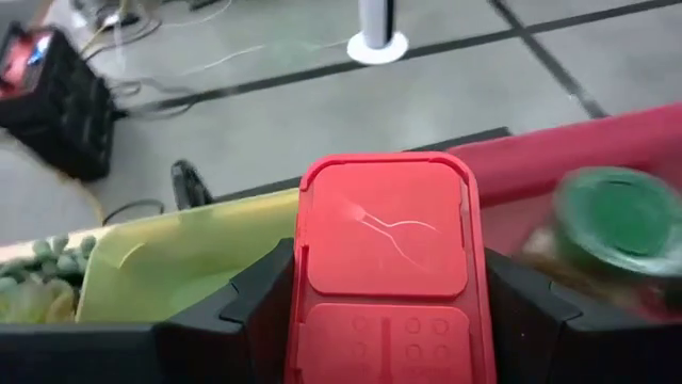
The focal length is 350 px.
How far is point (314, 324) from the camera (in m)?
0.080
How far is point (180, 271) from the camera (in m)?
0.230
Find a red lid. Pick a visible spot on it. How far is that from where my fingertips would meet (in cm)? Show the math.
Where the fingertips would meet: at (376, 255), depth ≈ 11.0 cm
Red lid: at (391, 318), depth ≈ 8.0 cm
Forward = object depth - fingertip depth = 8.0 - 11.0 = -3.0 cm
Right of the fingertips ≈ 0.1 cm
Down from the fingertips ≈ 1.0 cm
Straight-line distance = √(forward² + right² + down²) = √((-3.0)² + 0.1² + 1.0²) = 3.2 cm
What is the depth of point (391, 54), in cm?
175.7
